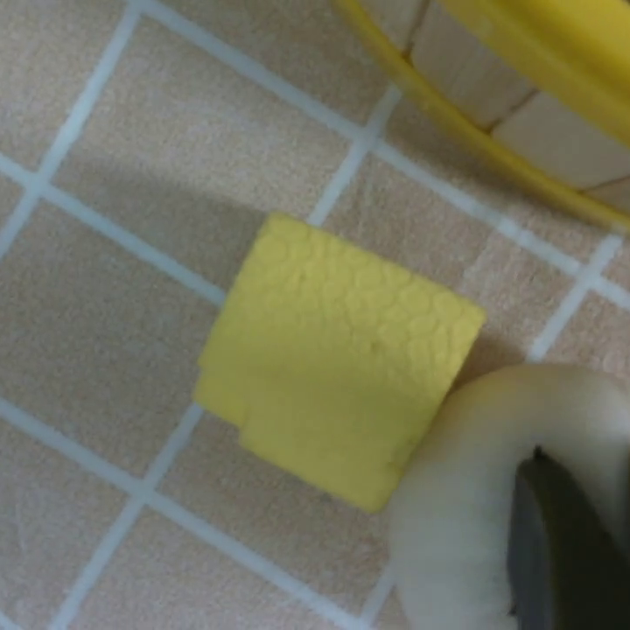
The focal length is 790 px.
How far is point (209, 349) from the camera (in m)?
0.127
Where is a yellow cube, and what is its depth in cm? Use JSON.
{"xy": [339, 342], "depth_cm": 12.5}
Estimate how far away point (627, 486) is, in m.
0.116
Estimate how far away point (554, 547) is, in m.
0.090
